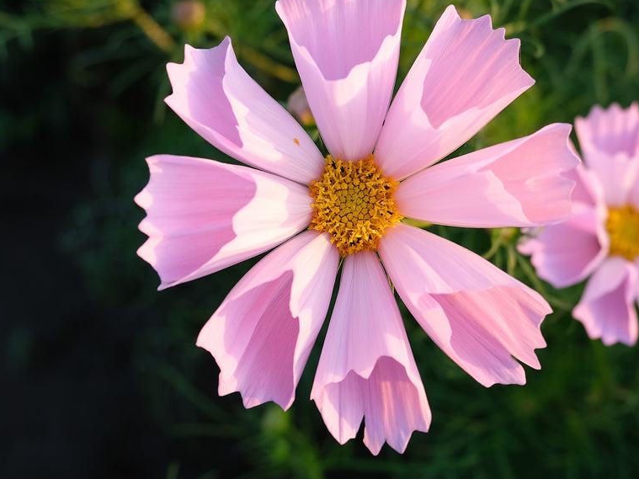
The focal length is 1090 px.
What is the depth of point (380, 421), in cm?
16.6
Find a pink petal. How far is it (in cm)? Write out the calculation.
Location: (370, 364)
Opposite edges: (358, 252), (377, 452)
Size in the image = √((377 - 358)² + (452 - 252)²) = 201 px
Real size ≈ 3.1 cm
Depth = focal length · real size / size in the image = 1090 · 3.1 / 201 = 16.8 cm
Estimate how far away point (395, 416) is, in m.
0.17
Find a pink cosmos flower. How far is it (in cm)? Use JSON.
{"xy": [358, 210], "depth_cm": 17.3}
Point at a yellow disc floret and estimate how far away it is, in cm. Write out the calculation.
Location: (354, 204)
Opposite edges: (343, 160), (364, 250)
Size in the image = √((364 - 343)² + (250 - 160)²) = 92 px
Real size ≈ 1.5 cm
Depth = focal length · real size / size in the image = 1090 · 1.5 / 92 = 17.8 cm
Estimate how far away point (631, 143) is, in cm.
20.7
